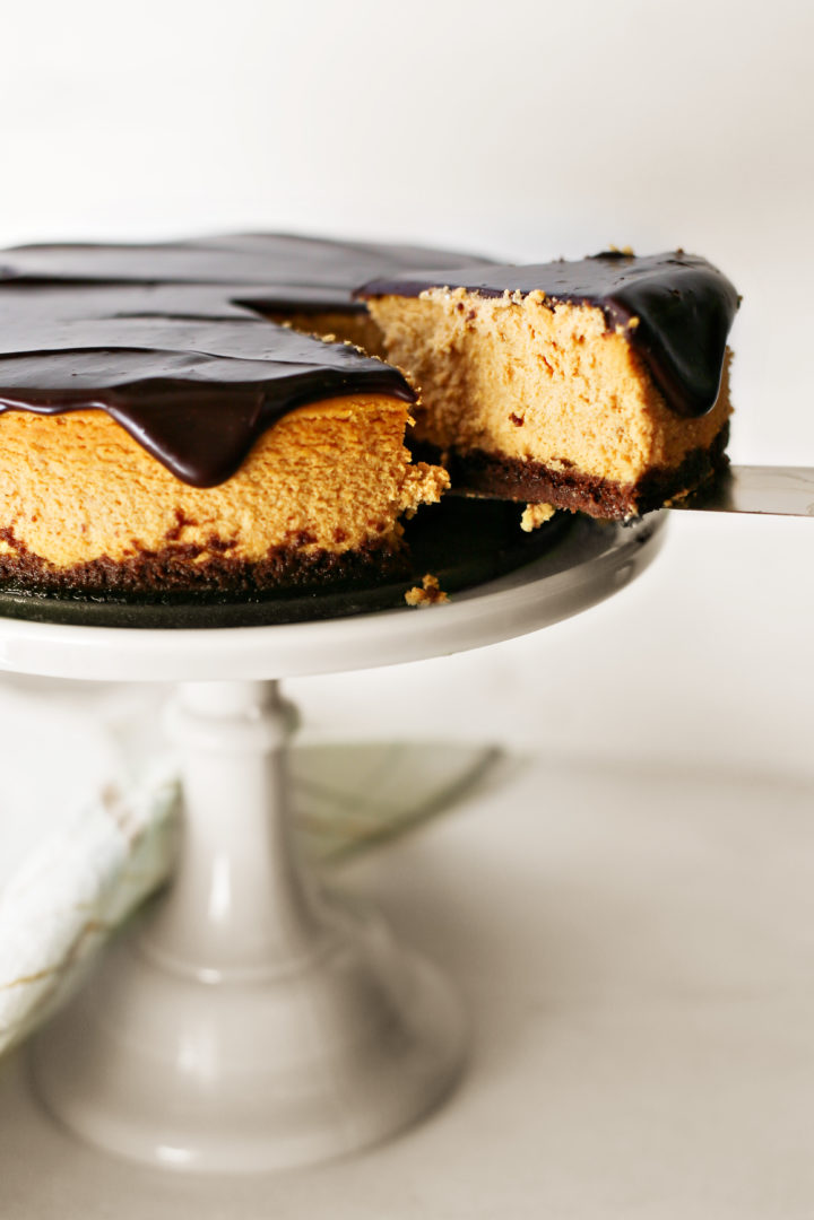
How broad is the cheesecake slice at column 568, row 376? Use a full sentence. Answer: The cheesecake slice at column 568, row 376 has a width of 64 mm.
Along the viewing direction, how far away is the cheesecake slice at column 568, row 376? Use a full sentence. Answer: The cheesecake slice at column 568, row 376 is at a depth of 476 mm.
